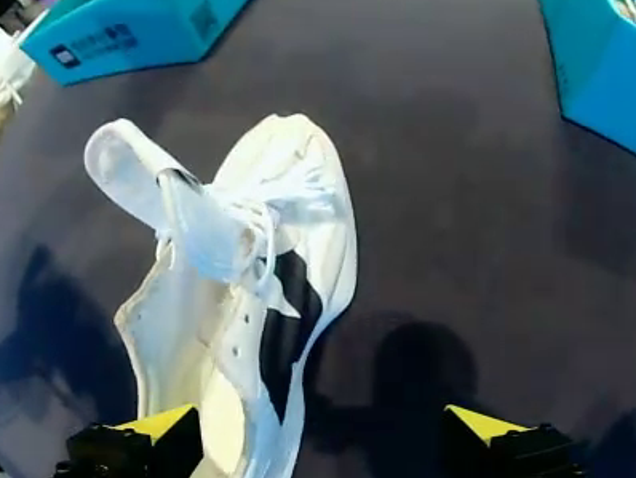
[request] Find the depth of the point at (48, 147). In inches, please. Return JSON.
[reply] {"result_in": 15.6}
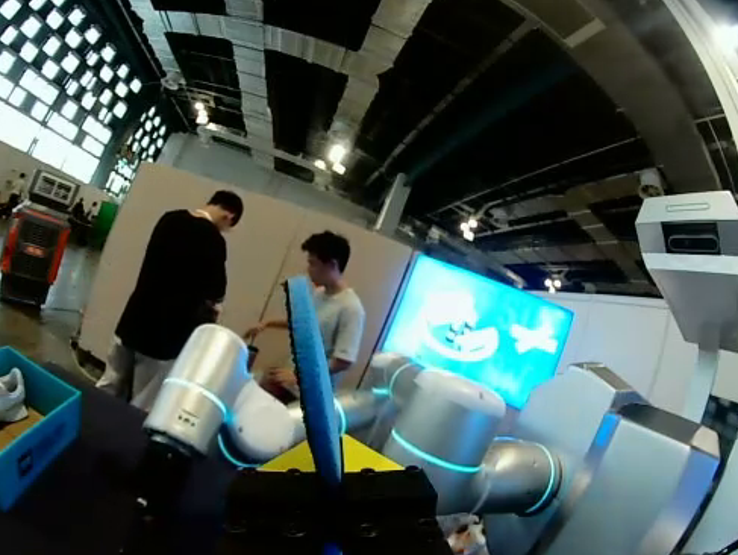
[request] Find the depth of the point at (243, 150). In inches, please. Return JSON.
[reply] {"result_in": 277.9}
